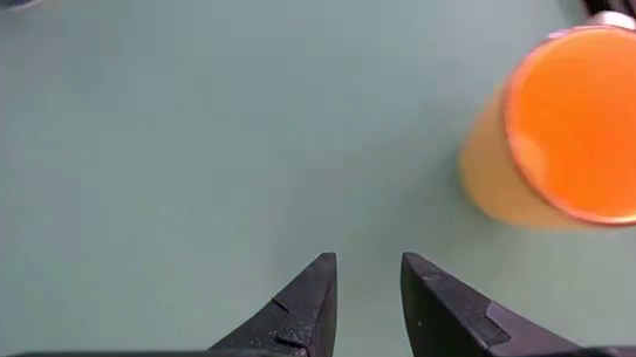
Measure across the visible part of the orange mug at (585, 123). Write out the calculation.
Real size ≈ 8.4 cm
Edge pixels: (585, 26), (585, 227)
Size in pixels = 227 − 26 = 201 px
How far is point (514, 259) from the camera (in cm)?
25.5
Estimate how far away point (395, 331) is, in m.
0.248
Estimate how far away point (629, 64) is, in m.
0.164
